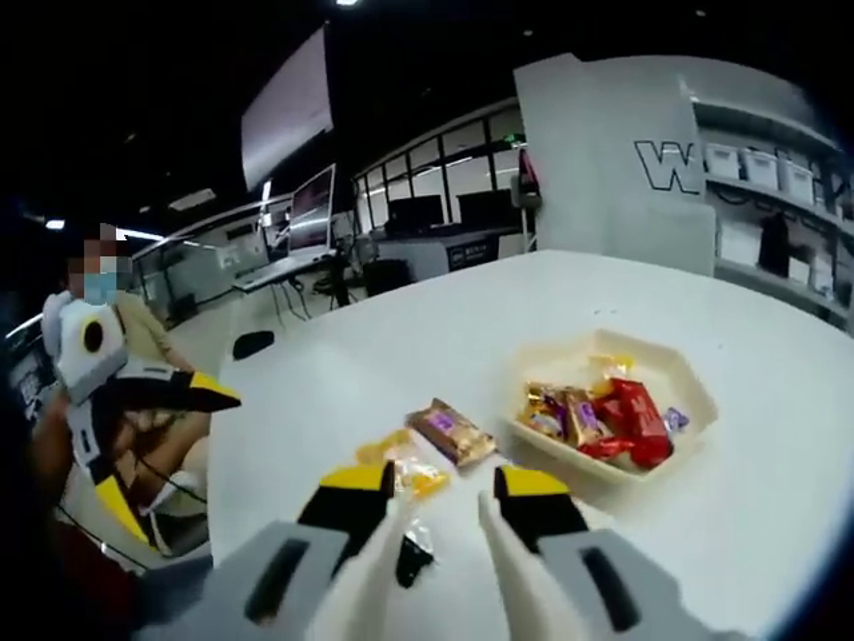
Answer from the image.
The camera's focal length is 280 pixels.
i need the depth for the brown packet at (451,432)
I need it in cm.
21.7 cm
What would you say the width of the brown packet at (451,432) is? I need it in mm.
36 mm
